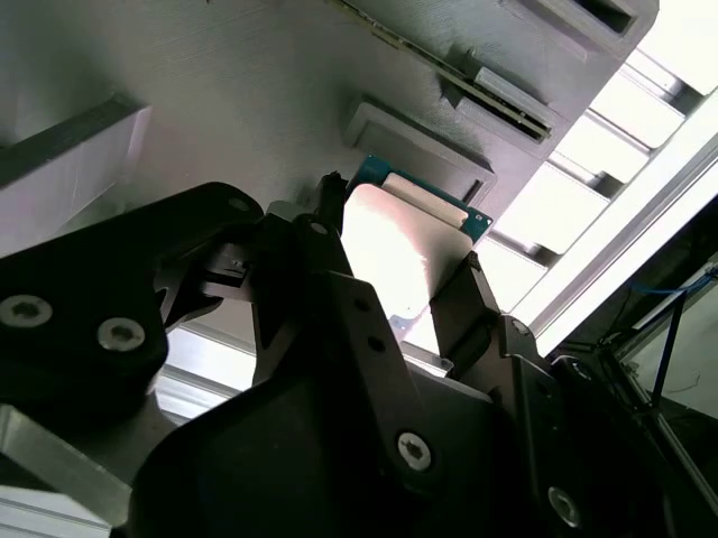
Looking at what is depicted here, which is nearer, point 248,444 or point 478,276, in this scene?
point 248,444

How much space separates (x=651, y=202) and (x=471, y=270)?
9.8 centimetres

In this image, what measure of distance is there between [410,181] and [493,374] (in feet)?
0.228

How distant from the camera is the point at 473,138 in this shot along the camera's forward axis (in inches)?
6.52

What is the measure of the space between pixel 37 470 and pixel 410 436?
2.09 inches

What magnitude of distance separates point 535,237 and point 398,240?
8.0 cm

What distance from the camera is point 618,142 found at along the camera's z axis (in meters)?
0.173

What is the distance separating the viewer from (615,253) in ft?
0.653

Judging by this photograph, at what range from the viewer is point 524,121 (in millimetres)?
138

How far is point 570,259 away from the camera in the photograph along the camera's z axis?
0.201 meters

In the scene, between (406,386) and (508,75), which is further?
(508,75)

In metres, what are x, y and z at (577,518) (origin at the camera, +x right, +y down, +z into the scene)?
(0.034, 0.039, 0.068)

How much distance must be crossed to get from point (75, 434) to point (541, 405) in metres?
0.083

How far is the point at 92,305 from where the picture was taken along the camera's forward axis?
2.76 inches

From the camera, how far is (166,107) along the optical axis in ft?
0.531

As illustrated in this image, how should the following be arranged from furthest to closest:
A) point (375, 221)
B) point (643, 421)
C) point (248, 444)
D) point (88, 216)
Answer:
point (643, 421), point (88, 216), point (375, 221), point (248, 444)

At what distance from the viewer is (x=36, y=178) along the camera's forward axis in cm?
11.3

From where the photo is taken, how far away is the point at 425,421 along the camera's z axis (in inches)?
2.85

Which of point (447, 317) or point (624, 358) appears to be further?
point (624, 358)

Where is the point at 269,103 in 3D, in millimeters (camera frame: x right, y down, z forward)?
(-32, -59, 161)

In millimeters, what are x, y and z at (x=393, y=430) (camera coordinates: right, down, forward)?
(5, 25, 67)

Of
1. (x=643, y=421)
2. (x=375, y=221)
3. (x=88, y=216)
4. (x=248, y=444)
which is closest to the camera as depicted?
(x=248, y=444)

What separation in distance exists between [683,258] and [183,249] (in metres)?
1.342
